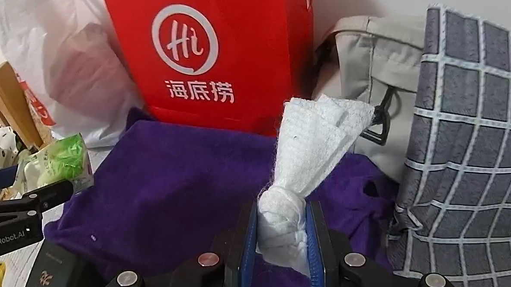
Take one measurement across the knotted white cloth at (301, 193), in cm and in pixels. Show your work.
Actual span: about 8.4 cm
Edge pixels: (278, 265), (333, 97)
Span in pixels = sqrt((333 - 278)^2 + (265 - 97)^2) = 177 px
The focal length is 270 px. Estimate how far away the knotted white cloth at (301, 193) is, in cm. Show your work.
Depth = focal length * actual span / span in pixels = 270 * 8.4 / 177 = 12.8 cm
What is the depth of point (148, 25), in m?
0.251
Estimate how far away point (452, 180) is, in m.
0.194
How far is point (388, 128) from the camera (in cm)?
25.6
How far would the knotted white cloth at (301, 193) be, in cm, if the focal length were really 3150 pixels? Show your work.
Depth = focal length * actual span / span in pixels = 3150 * 8.4 / 177 = 149.5 cm
